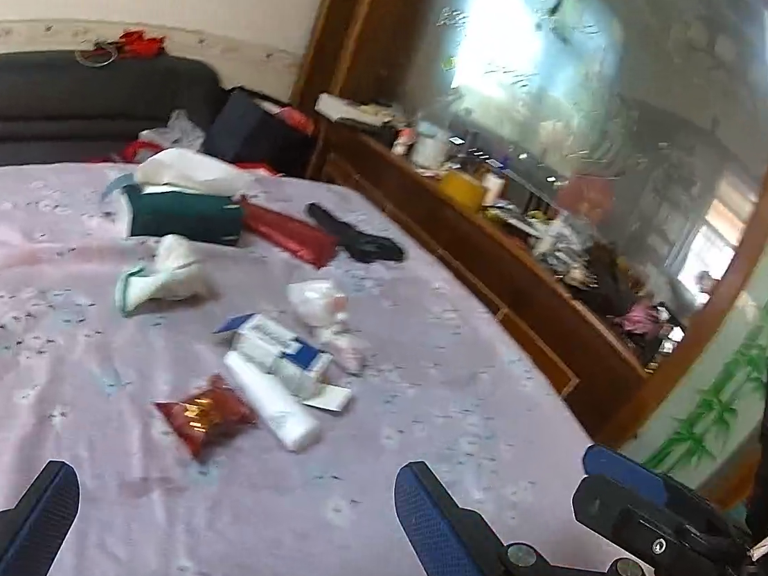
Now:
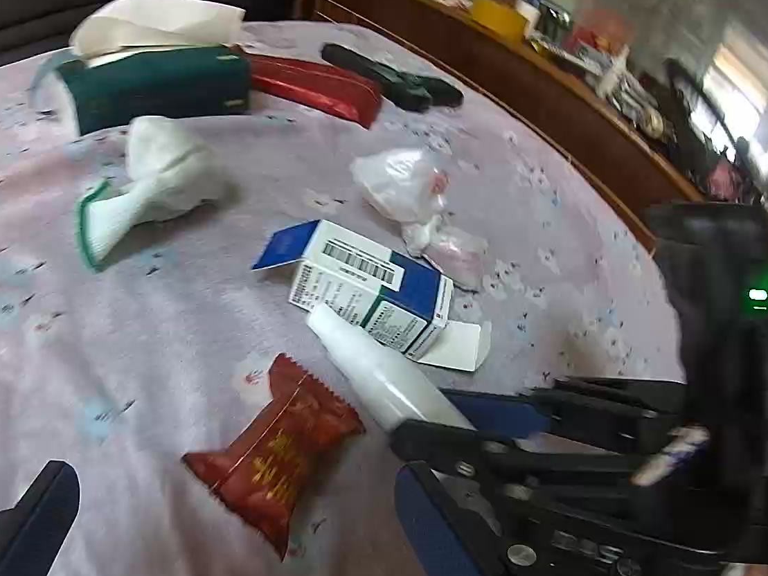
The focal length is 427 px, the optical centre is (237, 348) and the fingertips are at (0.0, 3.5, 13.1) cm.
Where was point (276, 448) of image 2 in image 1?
[202, 403]
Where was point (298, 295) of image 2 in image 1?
[233, 350]
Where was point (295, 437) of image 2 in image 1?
[212, 402]
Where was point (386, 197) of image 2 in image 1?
[304, 309]
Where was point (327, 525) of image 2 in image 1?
[223, 464]
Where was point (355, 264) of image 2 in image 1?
[268, 337]
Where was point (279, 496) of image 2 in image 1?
[199, 425]
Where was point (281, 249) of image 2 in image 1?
[231, 325]
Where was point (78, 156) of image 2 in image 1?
[126, 248]
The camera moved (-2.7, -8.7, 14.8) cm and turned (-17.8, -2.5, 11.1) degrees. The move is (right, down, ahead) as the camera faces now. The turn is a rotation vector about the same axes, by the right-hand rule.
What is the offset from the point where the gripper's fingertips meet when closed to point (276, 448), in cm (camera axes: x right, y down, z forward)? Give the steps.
Same point in image 1: (202, 403)
Lens distortion: small
Corrected for the turn = (202, 403) rotated by (17.8, 2.5, -11.1) degrees = (219, 274)
Disparity in y = 274 - 448 = -174 px
Pixels from centre = 274 - 348 = -74 px
Depth = (focal length × move down - pixels from centre × move ahead) / disparity = (427 × (-8.7) - (-74) × 14.8) / (-174) = (-3714.9 - (-1095.2)) / (-174) = -2619.7 / (-174) = 15.1 cm
Right of the camera = (x - centre x) × depth / focal length = (276 - 237) × 15.1 / 427 = 1.4 cm
Down from the camera = (y - centre y) × depth / focal length = (448 - 348) × 15.1 / 427 = 3.5 cm
Offset = (right, down, depth) - fingertips = (1.4, 3.5, 15.1) - (0.0, 3.5, 13.1) = (1.4, 0.0, 2.0) cm
Would closing now pinch that exact spot? no
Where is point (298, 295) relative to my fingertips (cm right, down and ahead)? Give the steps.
Same point in image 1: (233, 350)
Lens distortion: small
Corrected for the turn = (233, 350) rotated by (17.8, 2.5, -11.1) degrees = (239, 213)
Disparity in y = 213 - 295 = -82 px
Pixels from centre = 213 - 348 = -135 px
Depth = (focal length × move down - pixels from centre × move ahead) / disparity = (427 × (-8.7) - (-135) × 14.8) / (-82) = (-3714.9 - (-1998)) / (-82) = -1716.9 / (-82) = 20.9 cm
Right of the camera = (x - centre x) × depth / focal length = (298 - 237) × 20.9 / 427 = 3.0 cm
Down from the camera = (y - centre y) × depth / focal length = (295 - 348) × 20.9 / 427 = -2.6 cm
Offset = (right, down, depth) - fingertips = (3.0, -2.6, 20.9) - (0.0, 3.5, 13.1) = (3.0, -6.1, 7.8) cm
Would closing now pinch that exact spot? no
